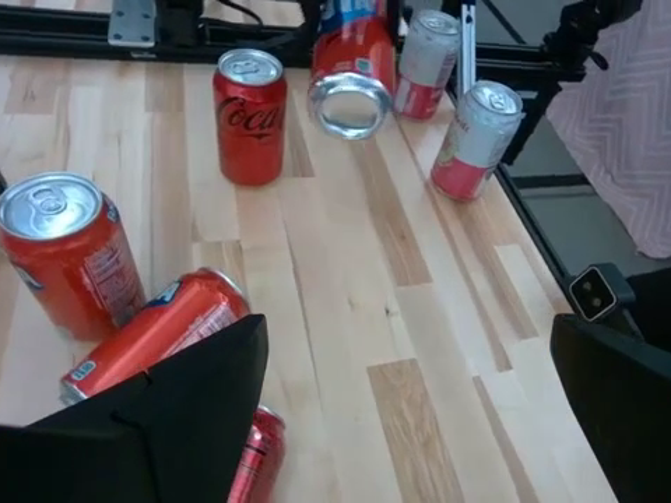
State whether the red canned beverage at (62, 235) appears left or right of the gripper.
left

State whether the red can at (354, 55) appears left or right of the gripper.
left

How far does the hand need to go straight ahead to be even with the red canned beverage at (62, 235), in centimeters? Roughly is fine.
around 15 cm

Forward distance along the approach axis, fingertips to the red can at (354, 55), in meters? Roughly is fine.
around 0.27 m

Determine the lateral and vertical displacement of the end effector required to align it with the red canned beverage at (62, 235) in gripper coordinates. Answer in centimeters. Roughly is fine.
19 cm to the left, 2 cm down

